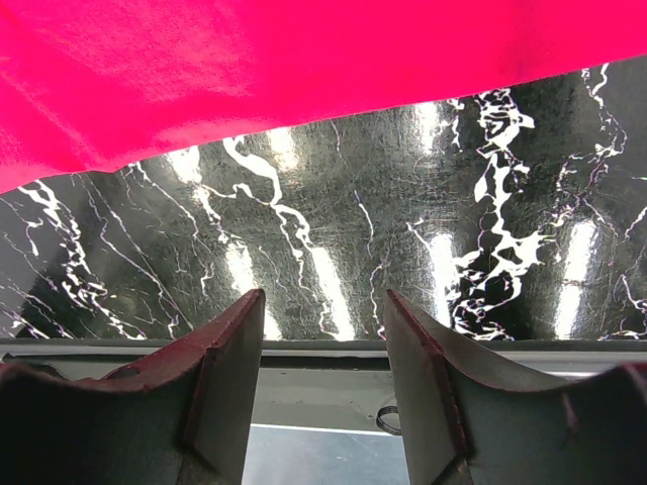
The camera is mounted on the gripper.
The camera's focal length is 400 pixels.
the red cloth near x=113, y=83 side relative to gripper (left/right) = left
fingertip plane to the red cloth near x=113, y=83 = 11 cm
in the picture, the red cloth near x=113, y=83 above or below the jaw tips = above
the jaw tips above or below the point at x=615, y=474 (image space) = above
